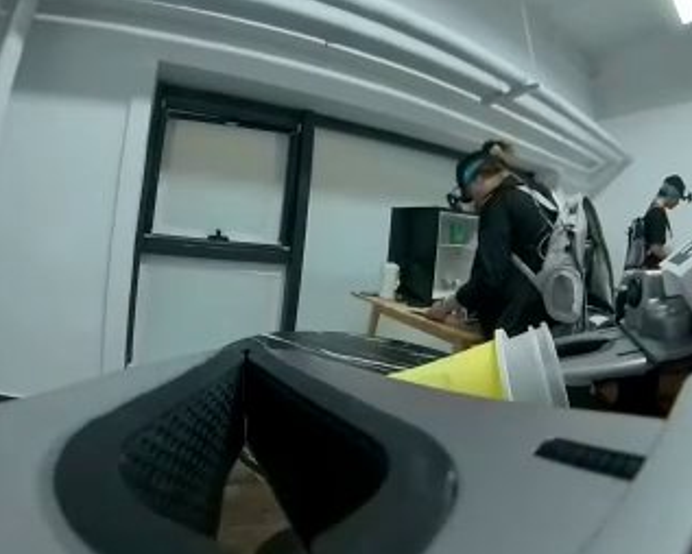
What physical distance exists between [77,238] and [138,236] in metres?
0.370

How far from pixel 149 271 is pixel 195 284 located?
26.6 centimetres

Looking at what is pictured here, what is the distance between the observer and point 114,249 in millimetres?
1193

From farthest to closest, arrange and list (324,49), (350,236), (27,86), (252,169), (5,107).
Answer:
(350,236) → (252,169) → (324,49) → (27,86) → (5,107)

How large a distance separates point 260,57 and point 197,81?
0.367m

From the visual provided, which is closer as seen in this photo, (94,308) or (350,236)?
(94,308)

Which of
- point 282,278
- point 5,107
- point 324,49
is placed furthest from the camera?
point 282,278

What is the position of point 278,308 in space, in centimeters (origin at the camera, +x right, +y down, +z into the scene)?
(-39.9, 20.0, 201.9)

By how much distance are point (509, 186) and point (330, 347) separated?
35.48 inches

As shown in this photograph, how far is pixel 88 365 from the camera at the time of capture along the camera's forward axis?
4.025 feet

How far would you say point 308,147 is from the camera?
187.8 cm

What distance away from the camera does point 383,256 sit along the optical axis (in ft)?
7.827

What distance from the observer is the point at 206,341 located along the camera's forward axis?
5.951 feet

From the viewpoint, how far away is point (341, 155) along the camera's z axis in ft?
6.807

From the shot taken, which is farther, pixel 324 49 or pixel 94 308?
pixel 324 49

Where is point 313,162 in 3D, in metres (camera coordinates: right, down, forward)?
(-0.181, -0.701, 1.968)

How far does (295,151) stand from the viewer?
1871 mm

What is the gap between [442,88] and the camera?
1978 millimetres

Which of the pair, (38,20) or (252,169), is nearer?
(38,20)

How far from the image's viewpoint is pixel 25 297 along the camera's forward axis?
1011mm

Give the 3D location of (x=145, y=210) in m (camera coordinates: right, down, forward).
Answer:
(-1.013, -0.307, 1.450)

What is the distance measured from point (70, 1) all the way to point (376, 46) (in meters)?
1.538

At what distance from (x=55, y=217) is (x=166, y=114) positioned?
32.03 inches
